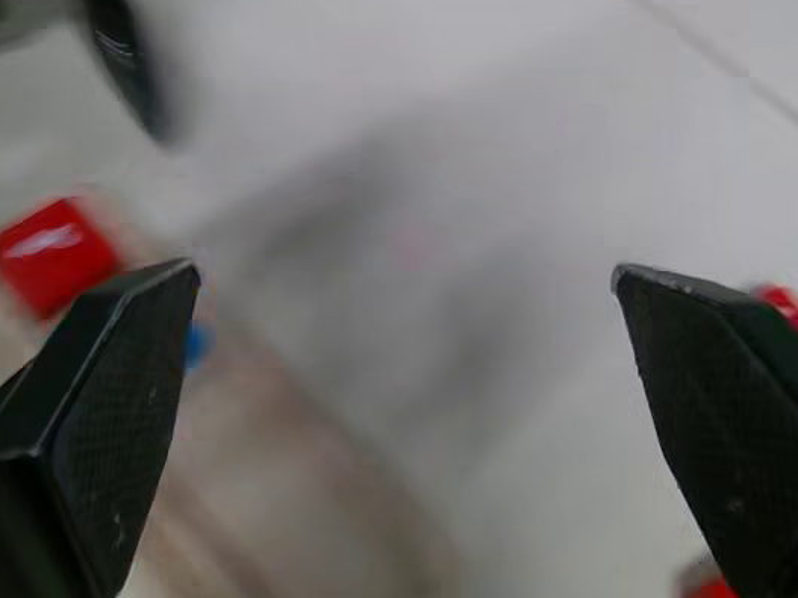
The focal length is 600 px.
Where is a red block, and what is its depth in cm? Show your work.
Location: (50, 255)
Edge pixels: (10, 284), (94, 228)
Span in the image = sqrt((94 - 10)^2 + (284 - 228)^2) = 101 px
True span: about 2.9 cm
Distance = focal length * true span / span in the image = 600 * 2.9 / 101 = 17.2 cm
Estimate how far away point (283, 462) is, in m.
0.17
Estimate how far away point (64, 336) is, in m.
0.07
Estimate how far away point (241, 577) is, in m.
0.15
